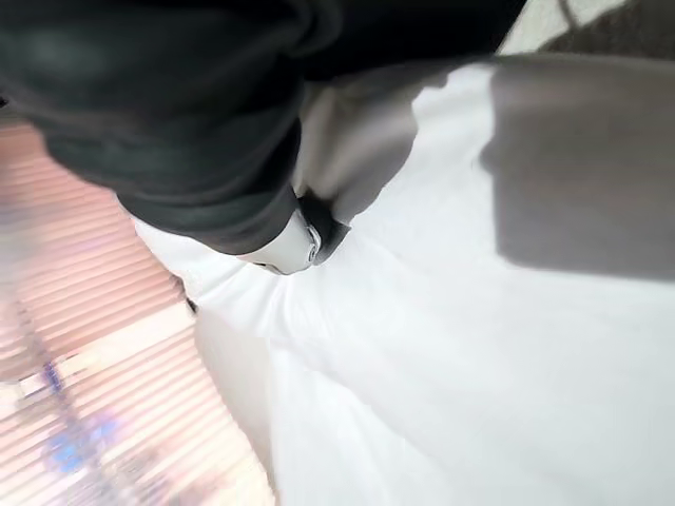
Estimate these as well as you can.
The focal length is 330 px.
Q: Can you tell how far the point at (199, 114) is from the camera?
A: Close to 7.8 centimeters.
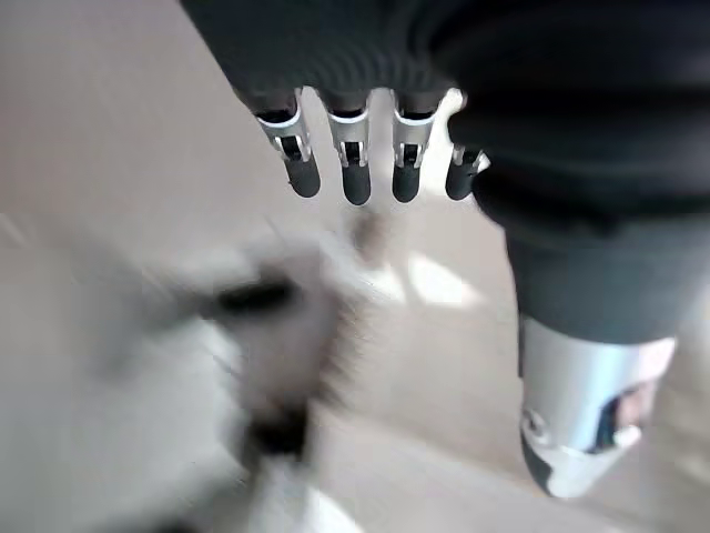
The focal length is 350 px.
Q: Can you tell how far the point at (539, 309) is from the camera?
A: Close to 7.6 centimeters.
